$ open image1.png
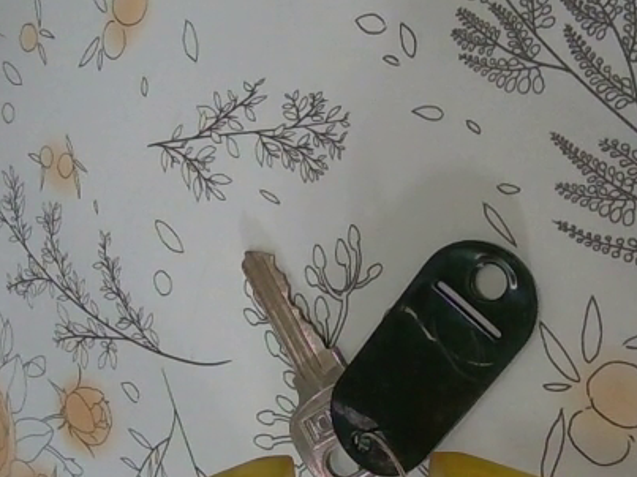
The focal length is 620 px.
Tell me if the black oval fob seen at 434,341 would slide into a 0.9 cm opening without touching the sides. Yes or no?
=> no
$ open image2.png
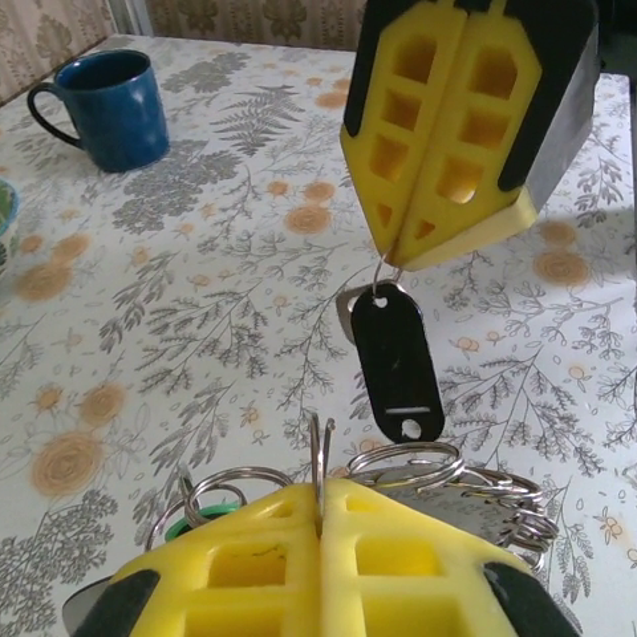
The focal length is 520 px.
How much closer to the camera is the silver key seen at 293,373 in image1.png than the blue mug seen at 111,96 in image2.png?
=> 31.9 cm
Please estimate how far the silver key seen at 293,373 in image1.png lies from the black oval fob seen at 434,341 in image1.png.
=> 3.5 cm
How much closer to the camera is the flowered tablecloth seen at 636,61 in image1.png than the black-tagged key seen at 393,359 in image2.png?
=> 5.4 cm
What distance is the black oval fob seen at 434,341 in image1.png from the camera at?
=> 10.8 cm
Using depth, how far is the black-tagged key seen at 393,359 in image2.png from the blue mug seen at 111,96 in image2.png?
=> 41.5 cm
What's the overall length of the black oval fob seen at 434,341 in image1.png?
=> 4.8 cm
